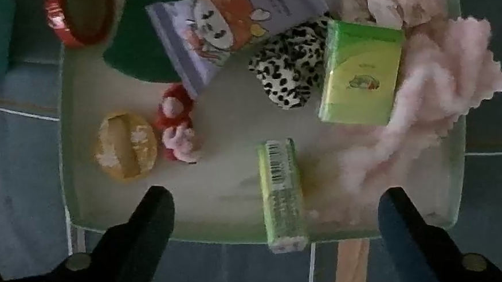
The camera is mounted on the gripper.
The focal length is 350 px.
If you read the image row by row starting at the bottom edge, which of the larger green tissue pack seen at (361,72) or the narrow green tissue pack seen at (282,195) comes up first?
the narrow green tissue pack
If the box drawn around the larger green tissue pack seen at (361,72) is expanded until it covers the purple cartoon packet seen at (232,15) too, which vertical edge of the box stays where it was, the left or right one?
right
If I push the larger green tissue pack seen at (361,72) from its right side, will it move away from the centre or toward the centre of the photo?
toward the centre
From the camera's viewpoint, on which side of the red plush toy seen at (178,121) is the narrow green tissue pack seen at (282,195) not located: left or right?
left
